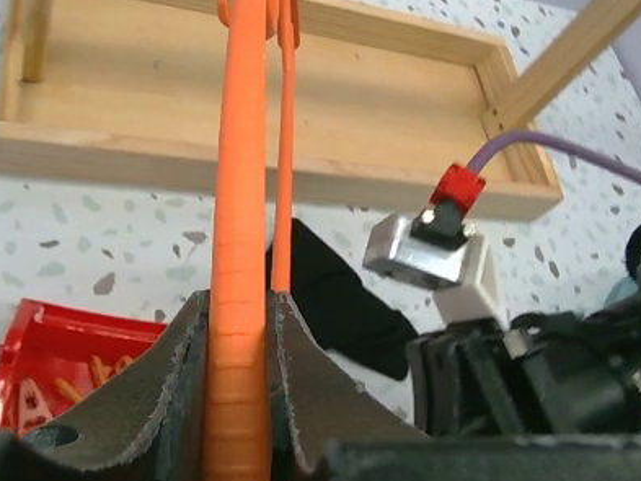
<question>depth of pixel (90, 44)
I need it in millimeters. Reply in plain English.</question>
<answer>Seen from the camera, pixel (90, 44) lies at a depth of 576 millimetres.</answer>
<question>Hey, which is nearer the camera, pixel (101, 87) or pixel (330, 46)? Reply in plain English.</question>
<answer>Of pixel (101, 87) and pixel (330, 46), the one in front from the camera's view is pixel (101, 87).</answer>
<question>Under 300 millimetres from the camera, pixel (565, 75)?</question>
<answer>no</answer>
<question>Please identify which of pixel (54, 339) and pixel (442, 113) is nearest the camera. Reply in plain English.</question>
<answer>Depth-wise, of pixel (54, 339) and pixel (442, 113), the nearer is pixel (54, 339).</answer>
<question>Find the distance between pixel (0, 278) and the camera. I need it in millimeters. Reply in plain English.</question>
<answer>The photo places pixel (0, 278) at a depth of 457 millimetres.</answer>
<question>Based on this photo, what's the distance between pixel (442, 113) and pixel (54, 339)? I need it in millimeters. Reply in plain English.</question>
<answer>The vector from pixel (442, 113) to pixel (54, 339) has a length of 508 millimetres.</answer>
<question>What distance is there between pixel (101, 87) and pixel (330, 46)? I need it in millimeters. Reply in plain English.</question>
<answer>Pixel (101, 87) and pixel (330, 46) are 276 millimetres apart.</answer>
